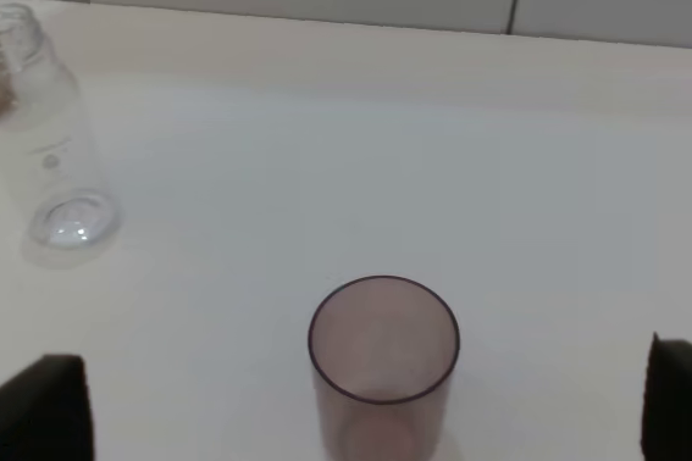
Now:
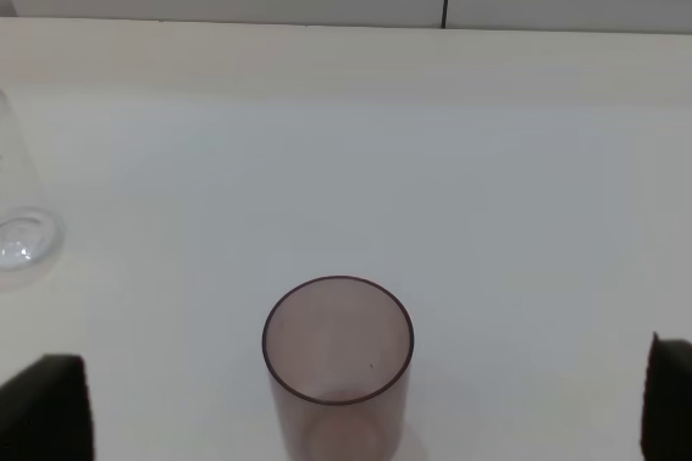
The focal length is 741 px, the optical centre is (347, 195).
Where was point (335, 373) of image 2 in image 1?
[376, 373]
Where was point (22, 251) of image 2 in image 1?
[79, 231]
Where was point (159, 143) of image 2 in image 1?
[217, 134]
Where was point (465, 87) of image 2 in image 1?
[525, 95]
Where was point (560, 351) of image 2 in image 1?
[608, 370]
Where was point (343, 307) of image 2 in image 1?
[389, 308]
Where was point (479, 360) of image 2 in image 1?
[522, 372]
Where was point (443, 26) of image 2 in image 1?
[509, 32]
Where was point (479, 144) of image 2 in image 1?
[536, 154]
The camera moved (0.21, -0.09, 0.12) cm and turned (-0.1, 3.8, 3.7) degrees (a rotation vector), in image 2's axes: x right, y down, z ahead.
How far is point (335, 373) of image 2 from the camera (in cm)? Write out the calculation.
Match in image 1: (376, 373)
Lens distortion: small
Without the rotation = (376, 373) rotated by (0.1, -3.8, -3.7) degrees = (338, 371)
Parallax in x = 338 − 335 = 3 px, too small to triangulate
Depth ≈ 37.7 cm
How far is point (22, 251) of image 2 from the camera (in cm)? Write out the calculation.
Match in image 1: (79, 231)
Lens distortion: small
Without the rotation = (79, 231) rotated by (0.1, -3.8, -3.7) degrees = (25, 250)
Parallax in x = 25 − 22 = 3 px, too small to triangulate
Depth ≈ 47.5 cm
